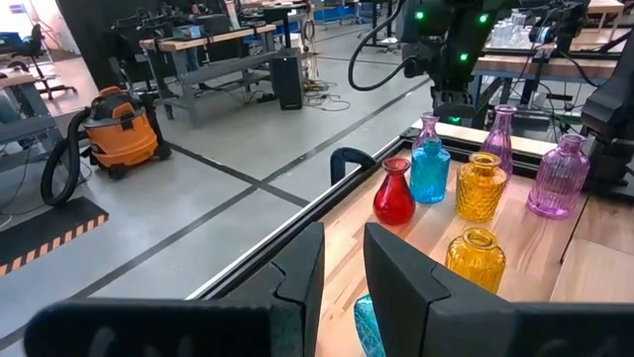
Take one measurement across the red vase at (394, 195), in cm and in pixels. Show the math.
True size ≈ 10.7 cm
Opposite edges: (394, 158), (394, 224)
Size in the image = 224 − 158 = 66 px
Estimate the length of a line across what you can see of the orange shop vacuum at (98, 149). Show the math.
True size ≈ 54.7 cm
Opposite edges: (81, 111), (111, 178)
Size in the image = √((111 − 81)² + (178 − 111)²) = 73 px
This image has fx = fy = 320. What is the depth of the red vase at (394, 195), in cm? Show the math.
Depth = focal length × true size / size in the image = 320 × 10.7 / 66 = 51.9 cm
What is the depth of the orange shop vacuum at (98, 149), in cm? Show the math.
Depth = focal length × true size / size in the image = 320 × 54.7 / 73 = 239.8 cm
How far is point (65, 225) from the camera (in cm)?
204.4
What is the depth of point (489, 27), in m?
0.422
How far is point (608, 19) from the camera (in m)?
1.515
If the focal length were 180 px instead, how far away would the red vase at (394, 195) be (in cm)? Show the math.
Depth = focal length × true size / size in the image = 180 × 10.7 / 66 = 29.2 cm
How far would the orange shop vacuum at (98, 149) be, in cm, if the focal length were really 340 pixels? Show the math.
Depth = focal length × true size / size in the image = 340 × 54.7 / 73 = 254.8 cm
